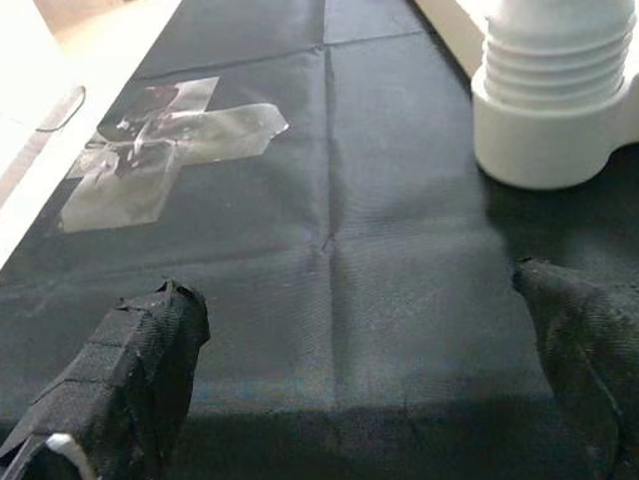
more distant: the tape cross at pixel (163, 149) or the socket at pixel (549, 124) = the tape cross
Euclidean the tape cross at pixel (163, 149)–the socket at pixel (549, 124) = 20 centimeters
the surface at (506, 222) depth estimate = 20 centimeters
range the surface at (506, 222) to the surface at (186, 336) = 15 centimeters
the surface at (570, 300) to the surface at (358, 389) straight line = 9 centimeters
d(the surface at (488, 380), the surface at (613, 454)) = 8 centimeters
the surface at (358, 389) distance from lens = 16 centimeters
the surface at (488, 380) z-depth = 15 centimeters
